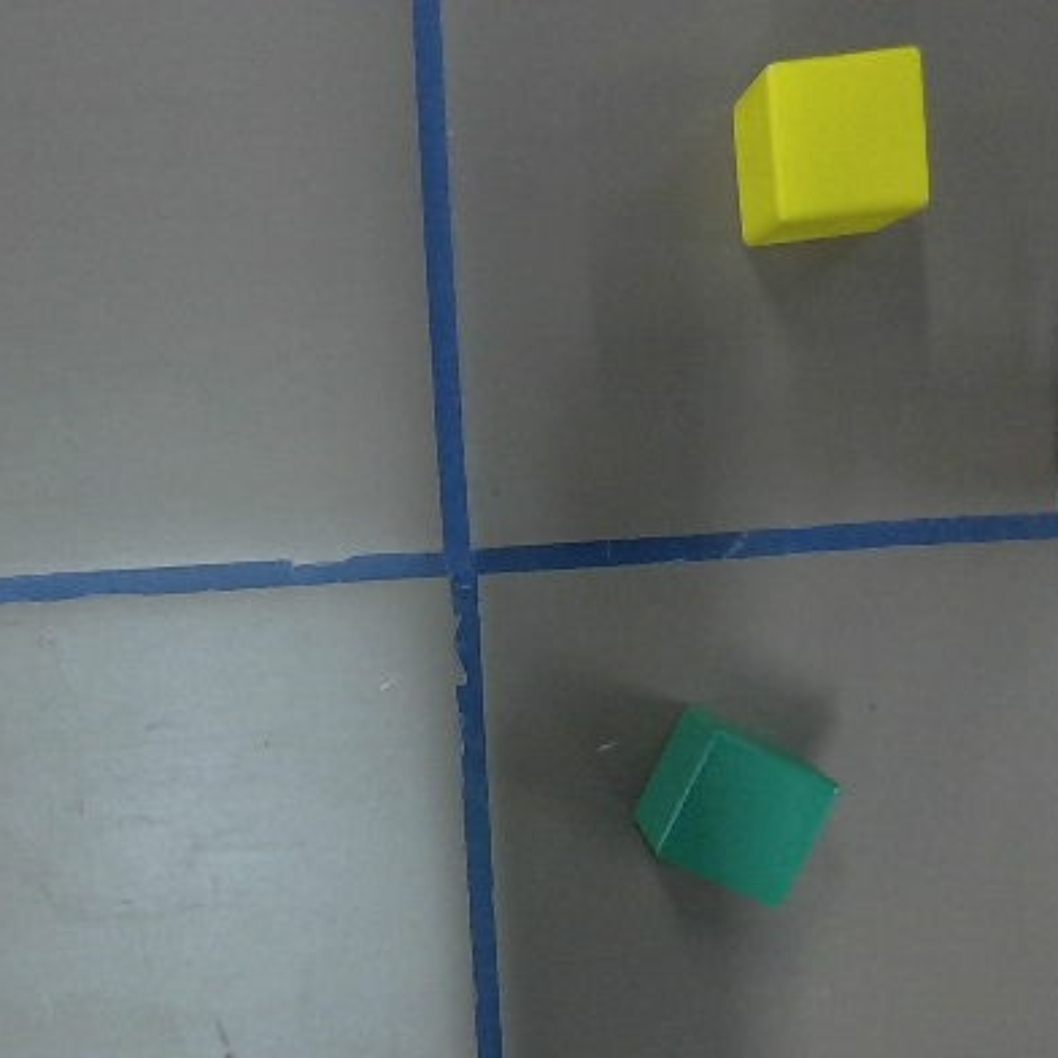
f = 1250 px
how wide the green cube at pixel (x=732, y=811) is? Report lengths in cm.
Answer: Around 6.0 cm
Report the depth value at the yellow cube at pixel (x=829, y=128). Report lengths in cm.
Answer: Around 40.2 cm
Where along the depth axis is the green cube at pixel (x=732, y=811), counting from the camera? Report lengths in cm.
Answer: Around 43.4 cm
